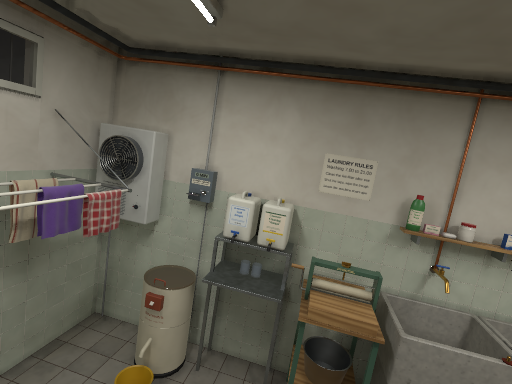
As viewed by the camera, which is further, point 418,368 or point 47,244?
point 47,244

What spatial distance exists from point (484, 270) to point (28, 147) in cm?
301.9

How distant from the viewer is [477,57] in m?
1.45

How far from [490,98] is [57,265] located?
314.6 cm

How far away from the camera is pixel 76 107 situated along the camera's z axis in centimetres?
200.0

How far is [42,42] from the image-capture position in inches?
65.69

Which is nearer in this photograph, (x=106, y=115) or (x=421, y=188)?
(x=421, y=188)

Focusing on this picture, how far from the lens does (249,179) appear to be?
7.026 feet

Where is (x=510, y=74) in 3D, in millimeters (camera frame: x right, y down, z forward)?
(1447, -668, 1592)

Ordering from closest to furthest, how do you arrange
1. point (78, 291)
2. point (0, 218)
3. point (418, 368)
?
point (418, 368)
point (0, 218)
point (78, 291)

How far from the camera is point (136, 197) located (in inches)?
84.44

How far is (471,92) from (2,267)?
10.047ft

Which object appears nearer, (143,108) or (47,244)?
(47,244)

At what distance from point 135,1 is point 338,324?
2024 millimetres

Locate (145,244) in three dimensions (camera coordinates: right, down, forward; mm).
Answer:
(-947, 450, 2401)

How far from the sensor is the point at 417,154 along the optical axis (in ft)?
6.13

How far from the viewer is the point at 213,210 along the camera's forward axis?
223.1 cm

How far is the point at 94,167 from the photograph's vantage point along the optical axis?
226.3cm

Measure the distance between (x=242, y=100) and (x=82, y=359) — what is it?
7.348 feet

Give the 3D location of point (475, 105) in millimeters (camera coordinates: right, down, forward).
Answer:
(1385, -546, 1768)

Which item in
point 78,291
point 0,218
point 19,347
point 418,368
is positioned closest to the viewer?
point 418,368

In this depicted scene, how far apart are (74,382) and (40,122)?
171.3cm

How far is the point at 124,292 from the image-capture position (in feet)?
8.20
